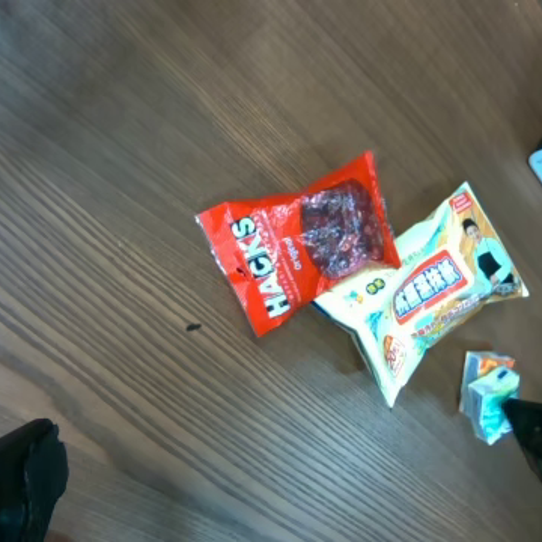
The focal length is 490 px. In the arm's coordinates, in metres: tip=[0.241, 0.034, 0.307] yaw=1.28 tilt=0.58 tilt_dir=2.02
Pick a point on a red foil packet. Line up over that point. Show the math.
Red foil packet: at (297, 240)
Spot straight below the gripper: (129, 284)
Error right in the picture ≈ 0.130 m
Error up in the picture ≈ 0.037 m
Picture right, in the arm's axes = (cos(yaw), sin(yaw)) = (cos(1.28), sin(1.28)) = (0.287, 0.958)
Picture up, in the arm's axes = (-sin(yaw), cos(yaw)) = (-0.958, 0.287)
Move = error right × picture right + error up × picture up = 0.130 × (0.287, 0.958) + 0.037 × (-0.958, 0.287) = (0.002, 0.135) m
Goal = tip + move = (0.241, 0.034) + (0.002, 0.135) = (0.243, 0.169) m
Distance to move = √(0.002² + 0.135²) = 0.135 m
Lined up before the move (within 0.02 m)? 0.135 ≥ 0.02, so no
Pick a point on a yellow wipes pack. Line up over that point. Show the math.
Yellow wipes pack: at (401, 306)
Spot straight below the gripper: (129, 284)
Error right in the picture ≈ 0.246 m
Error up in the picture ≈ -0.028 m
Picture right, in the arm's axes = (cos(yaw), sin(yaw)) = (cos(1.28), sin(1.28)) = (0.287, 0.958)
Picture up, in the arm's axes = (-sin(yaw), cos(yaw)) = (-0.958, 0.287)
Move = error right × picture right + error up × picture up = 0.246 × (0.287, 0.958) + (-0.028) × (-0.958, 0.287) = (0.097, 0.228) m
Goal = tip + move = (0.241, 0.034) + (0.097, 0.228) = (0.338, 0.262) m
Distance to move = √(0.097² + 0.228²) = 0.248 m
Lined up before the move (within 0.02 m)? 0.248 ≥ 0.02, so no
